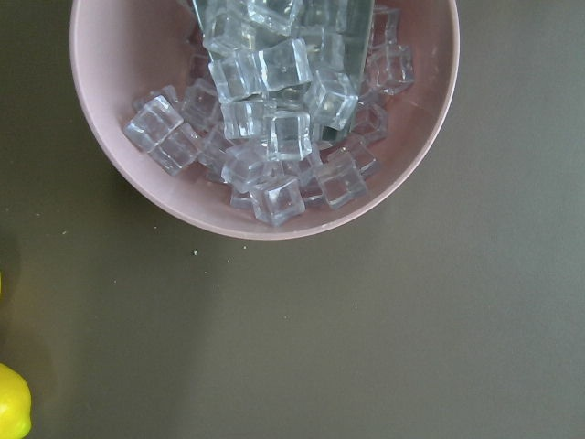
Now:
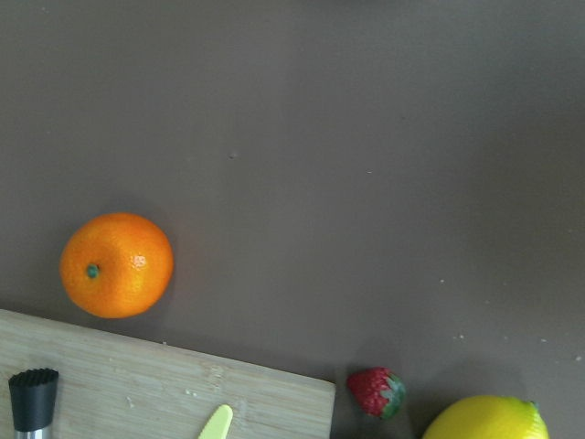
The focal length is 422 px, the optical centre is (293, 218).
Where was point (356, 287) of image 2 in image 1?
out of view
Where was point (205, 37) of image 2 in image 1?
out of view
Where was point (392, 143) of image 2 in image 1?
out of view
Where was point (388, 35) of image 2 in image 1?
out of view
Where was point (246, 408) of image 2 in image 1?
out of view
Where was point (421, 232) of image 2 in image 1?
out of view
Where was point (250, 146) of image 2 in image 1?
out of view
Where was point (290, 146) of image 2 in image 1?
out of view
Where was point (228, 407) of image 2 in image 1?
out of view
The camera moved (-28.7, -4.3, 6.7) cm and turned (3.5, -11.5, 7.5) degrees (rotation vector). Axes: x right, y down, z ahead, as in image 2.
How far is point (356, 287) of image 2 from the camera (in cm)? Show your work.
Match in image 1: out of view, so can't triangulate
Depth ≈ 30.0 cm
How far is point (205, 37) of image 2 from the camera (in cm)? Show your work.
Match in image 1: out of view, so can't triangulate
Depth ≈ 31.5 cm
